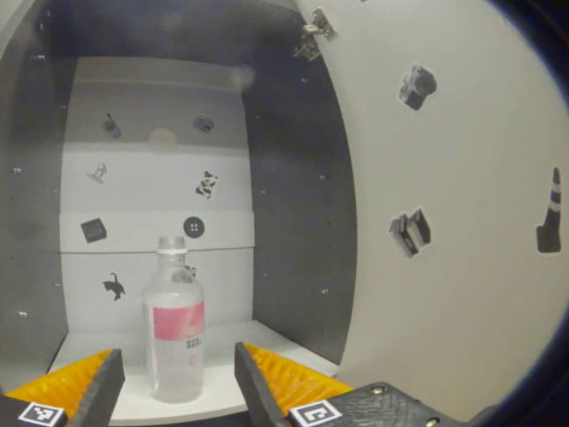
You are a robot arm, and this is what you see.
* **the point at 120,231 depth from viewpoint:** 41.7 cm.
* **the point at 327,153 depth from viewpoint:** 37.1 cm.
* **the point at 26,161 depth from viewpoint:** 19.6 cm.
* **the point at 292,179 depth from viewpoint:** 44.5 cm.
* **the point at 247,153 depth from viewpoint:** 57.3 cm.
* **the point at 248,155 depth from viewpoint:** 57.2 cm.
